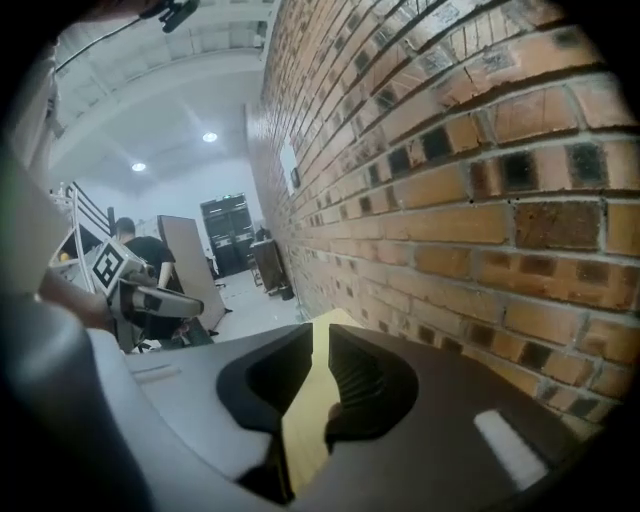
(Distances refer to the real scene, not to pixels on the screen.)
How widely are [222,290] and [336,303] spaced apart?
4.105m

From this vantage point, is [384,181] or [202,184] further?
[202,184]

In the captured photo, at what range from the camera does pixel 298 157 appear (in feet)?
2.110

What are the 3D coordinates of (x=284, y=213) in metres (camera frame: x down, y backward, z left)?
(-0.342, -1.337, 0.320)

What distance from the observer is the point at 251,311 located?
2.430 m

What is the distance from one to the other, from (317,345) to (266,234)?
11.317 feet

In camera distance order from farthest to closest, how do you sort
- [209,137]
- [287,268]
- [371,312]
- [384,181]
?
[209,137] → [287,268] → [371,312] → [384,181]

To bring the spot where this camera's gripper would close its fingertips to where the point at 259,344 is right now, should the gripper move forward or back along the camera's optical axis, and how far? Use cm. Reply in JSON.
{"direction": "back", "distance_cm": 3.9}

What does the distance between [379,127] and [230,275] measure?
19.537ft

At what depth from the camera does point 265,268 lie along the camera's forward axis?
2.670m

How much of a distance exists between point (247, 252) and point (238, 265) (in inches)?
23.01

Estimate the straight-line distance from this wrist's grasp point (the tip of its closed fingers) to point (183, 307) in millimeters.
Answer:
204

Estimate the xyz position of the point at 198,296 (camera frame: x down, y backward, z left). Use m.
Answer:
(0.686, -1.860, 1.816)

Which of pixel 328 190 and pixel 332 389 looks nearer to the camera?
pixel 332 389

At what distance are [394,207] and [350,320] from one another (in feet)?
1.661

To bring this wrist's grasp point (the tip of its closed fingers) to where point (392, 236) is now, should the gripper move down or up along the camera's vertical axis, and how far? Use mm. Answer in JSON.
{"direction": "up", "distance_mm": 84}

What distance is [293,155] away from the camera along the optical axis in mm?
695

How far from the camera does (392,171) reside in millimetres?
250

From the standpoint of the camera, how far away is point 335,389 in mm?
316

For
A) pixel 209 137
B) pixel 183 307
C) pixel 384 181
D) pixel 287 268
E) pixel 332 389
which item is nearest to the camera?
pixel 183 307

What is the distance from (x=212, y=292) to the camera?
229.3 centimetres

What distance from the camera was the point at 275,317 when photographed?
214.6cm

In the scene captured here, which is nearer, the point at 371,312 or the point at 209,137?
the point at 371,312

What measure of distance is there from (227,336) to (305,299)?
1.352 metres

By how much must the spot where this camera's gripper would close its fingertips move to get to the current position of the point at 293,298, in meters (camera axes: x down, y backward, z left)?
(0.807, -2.524, 0.463)

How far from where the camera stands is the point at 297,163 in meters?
0.675

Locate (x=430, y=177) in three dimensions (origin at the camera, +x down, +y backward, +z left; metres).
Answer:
(-0.114, -0.189, -0.172)
